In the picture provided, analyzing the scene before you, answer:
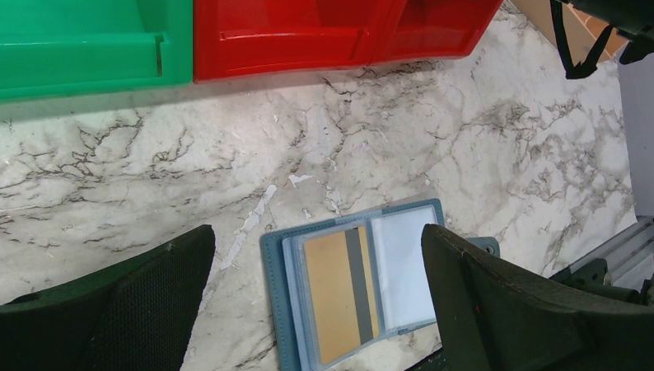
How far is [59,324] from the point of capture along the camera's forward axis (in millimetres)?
65

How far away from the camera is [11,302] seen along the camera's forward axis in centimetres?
16.1

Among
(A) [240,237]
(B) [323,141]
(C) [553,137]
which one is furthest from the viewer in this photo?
(C) [553,137]

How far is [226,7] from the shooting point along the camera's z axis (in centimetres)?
22.7

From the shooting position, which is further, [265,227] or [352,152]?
[352,152]

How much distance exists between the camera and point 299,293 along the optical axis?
235mm

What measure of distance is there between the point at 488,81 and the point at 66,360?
1.342ft

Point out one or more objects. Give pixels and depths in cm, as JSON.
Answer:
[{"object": "tan card", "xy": [337, 298], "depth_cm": 25.0}, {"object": "wallet", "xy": [273, 298], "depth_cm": 23.3}, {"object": "table", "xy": [476, 133], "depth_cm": 36.3}]

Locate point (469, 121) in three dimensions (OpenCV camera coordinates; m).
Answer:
(0.144, -0.065, 0.357)

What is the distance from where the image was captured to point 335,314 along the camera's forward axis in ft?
0.815

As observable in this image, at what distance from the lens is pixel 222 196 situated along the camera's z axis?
8.82 inches

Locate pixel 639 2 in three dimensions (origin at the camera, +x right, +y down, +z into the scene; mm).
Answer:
(163, -95, 182)

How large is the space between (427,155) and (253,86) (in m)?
0.167

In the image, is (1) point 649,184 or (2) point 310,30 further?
(1) point 649,184

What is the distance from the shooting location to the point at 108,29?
191mm

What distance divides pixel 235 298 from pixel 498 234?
0.285 m

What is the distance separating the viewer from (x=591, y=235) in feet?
1.625

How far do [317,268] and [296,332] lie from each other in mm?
44
